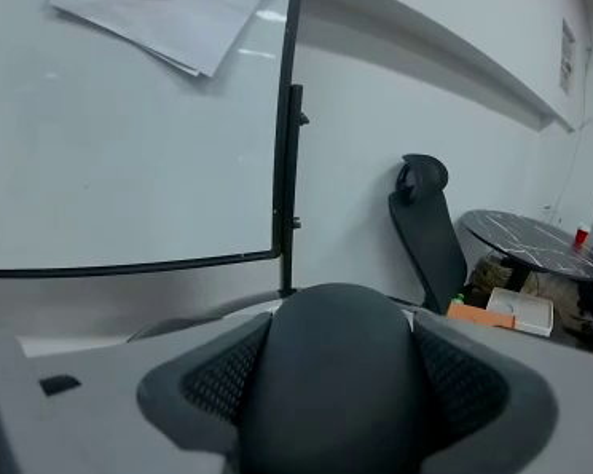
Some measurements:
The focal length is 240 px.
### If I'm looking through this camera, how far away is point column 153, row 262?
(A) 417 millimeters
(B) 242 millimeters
(A)

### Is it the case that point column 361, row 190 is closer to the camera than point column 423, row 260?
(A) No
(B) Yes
(A)

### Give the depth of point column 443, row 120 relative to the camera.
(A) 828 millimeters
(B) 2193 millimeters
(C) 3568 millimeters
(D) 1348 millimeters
(A)

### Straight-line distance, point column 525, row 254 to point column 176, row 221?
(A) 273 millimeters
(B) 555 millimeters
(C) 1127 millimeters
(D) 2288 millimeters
(C)

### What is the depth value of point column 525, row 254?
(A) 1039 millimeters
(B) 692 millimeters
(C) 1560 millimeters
(B)

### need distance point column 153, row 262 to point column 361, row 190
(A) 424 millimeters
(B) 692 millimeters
(B)

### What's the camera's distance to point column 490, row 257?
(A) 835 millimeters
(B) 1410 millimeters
(B)

